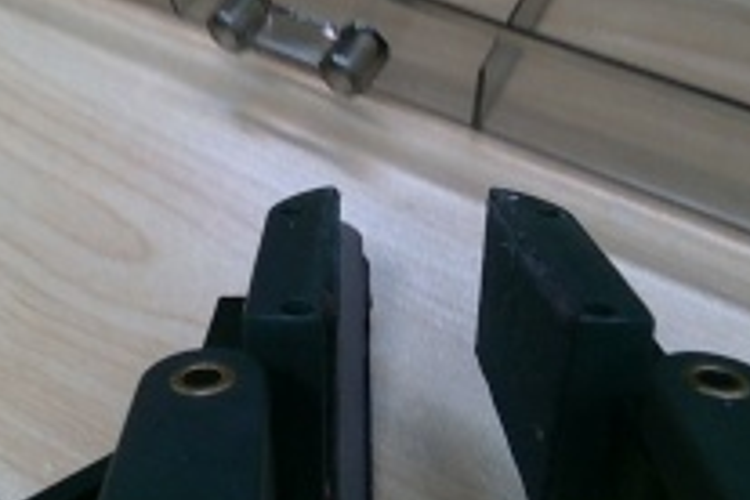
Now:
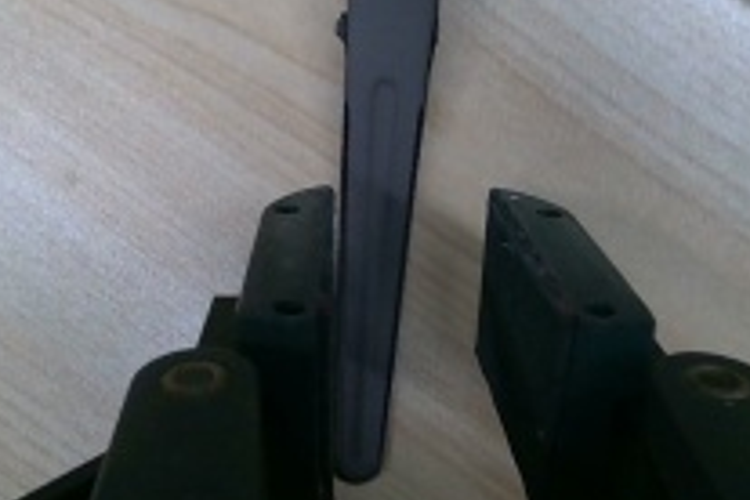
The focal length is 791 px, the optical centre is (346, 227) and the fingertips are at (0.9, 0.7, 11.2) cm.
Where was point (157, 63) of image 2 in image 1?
[131, 360]
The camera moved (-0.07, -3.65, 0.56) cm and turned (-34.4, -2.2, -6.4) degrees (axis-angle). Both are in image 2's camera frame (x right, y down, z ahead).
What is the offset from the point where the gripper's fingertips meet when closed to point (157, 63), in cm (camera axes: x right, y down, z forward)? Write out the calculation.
Same point in image 1: (131, 360)
Lens distortion: small
Without the rotation = (131, 360) rotated by (34.4, 2.2, 6.4) degrees = (159, -164)
Disparity in y = -164 - 63 = -227 px
Pixels from centre = -164 - 227 = -391 px
Depth = (focal length × move down - pixels from centre × move ahead) / disparity = (791 × (-3.65) - (-391) × 0.56) / (-227) = (-2887.15 - (-218.96)) / (-227) = -2668.19 / (-227) = 11.8 cm
Right of the camera = (x - centre x) × depth / focal length = (157 - 346) × 11.8 / 791 = -2.8 cm
Down from the camera = (y - centre y) × depth / focal length = (63 - 227) × 11.8 / 791 = -2.4 cm
Offset = (right, down, depth) - fingertips = (-2.8, -2.4, 11.8) - (0.9, 0.7, 11.2) = (-3.7, -3.1, 0.6) cm
If I closed now, would that point be between the fingertips? no
